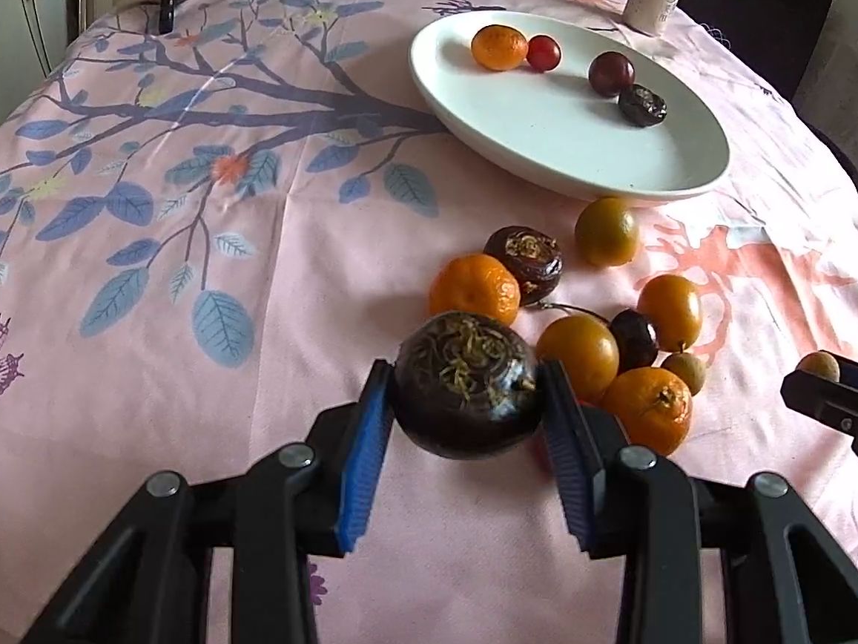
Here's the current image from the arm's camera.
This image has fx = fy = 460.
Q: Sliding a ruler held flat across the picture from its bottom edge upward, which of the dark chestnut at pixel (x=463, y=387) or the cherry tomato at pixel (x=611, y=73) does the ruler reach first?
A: the dark chestnut
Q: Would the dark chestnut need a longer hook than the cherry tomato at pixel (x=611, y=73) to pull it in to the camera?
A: no
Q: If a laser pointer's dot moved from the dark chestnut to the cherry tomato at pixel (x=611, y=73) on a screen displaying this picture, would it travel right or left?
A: right
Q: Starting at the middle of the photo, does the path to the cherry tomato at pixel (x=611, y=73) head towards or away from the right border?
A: towards
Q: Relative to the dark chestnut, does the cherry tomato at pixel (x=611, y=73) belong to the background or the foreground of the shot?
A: the background
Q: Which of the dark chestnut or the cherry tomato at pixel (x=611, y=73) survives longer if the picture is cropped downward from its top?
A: the dark chestnut
